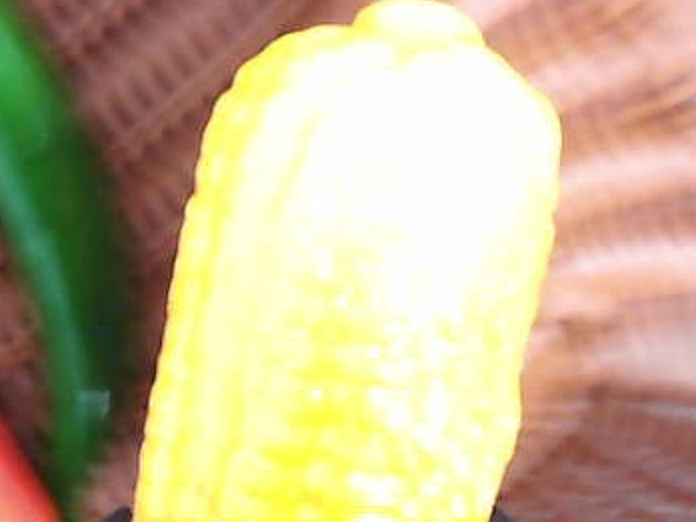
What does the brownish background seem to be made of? Woven, wicker-like material
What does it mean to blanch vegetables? Boil briefly, then cool in ice water
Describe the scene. A bright yellow ear of corn fills the middle of the view, with its upper part washed out to white. Behind it is a blurry reddish-brown woven surface. A long, glossy green object runs along the left edge, with a bit of something red or orange in the lower left corner.
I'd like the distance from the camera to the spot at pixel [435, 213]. The depth of the spot at pixel [435, 213] is 0.092 m.
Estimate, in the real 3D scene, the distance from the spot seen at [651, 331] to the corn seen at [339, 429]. Straight-line distance, the spot seen at [651, 331] to the corn seen at [339, 429]: 0.119 m.
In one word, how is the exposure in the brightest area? Overexposed
